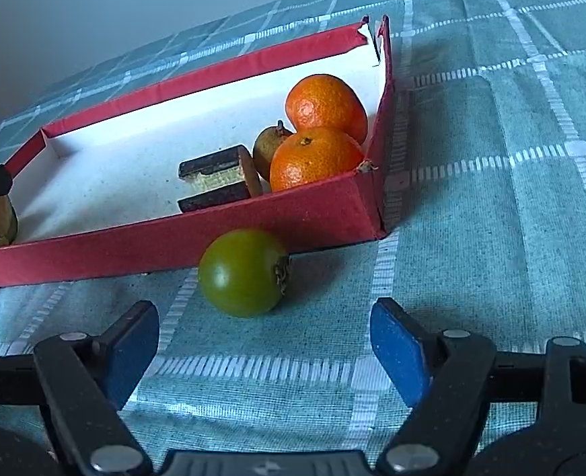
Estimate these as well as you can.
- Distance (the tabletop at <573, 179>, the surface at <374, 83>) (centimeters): 16.4
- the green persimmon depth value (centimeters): 18.0
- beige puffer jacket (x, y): Not in frame.
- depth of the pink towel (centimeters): Can't see any pink towel.
